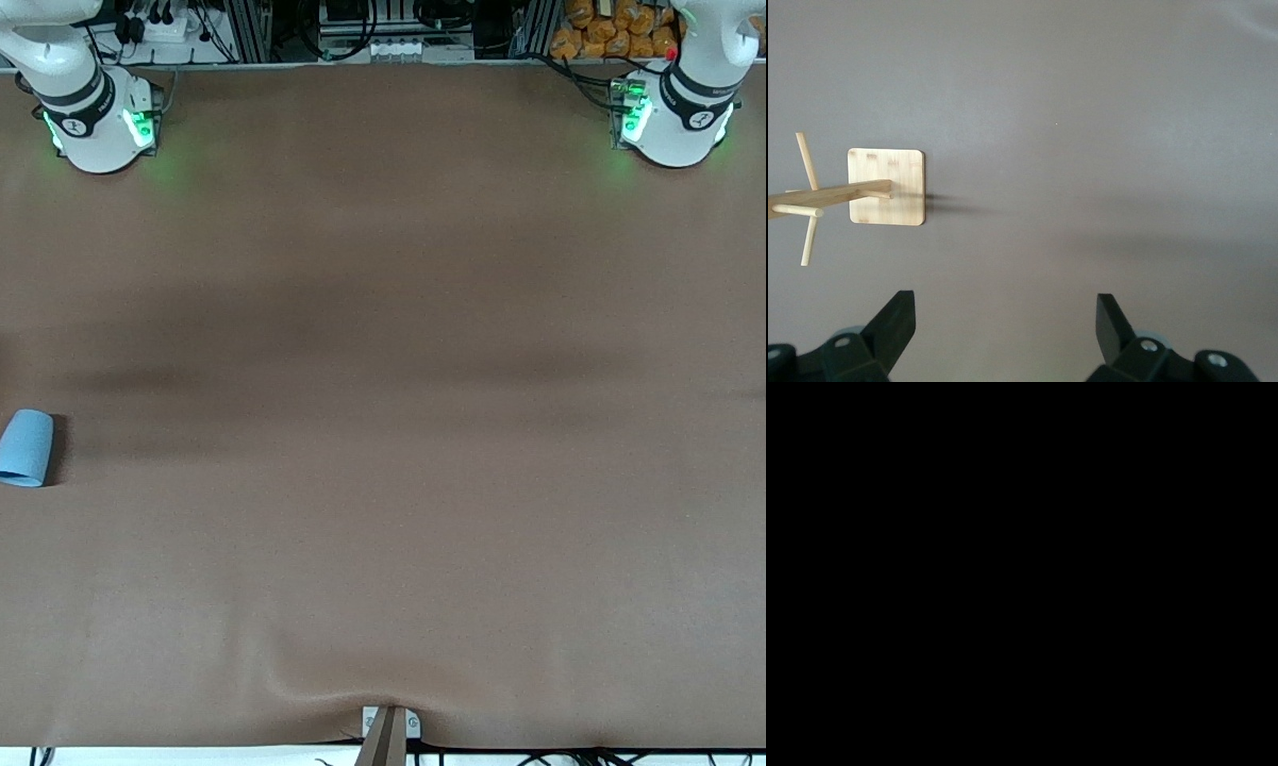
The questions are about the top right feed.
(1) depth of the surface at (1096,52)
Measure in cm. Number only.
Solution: 61.2
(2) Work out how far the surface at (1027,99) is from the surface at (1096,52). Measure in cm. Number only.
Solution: 16.5
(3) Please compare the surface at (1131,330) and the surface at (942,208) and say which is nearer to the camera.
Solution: surface at (1131,330)
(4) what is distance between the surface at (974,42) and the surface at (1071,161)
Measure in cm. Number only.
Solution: 31.0
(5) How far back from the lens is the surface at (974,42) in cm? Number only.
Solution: 61.7
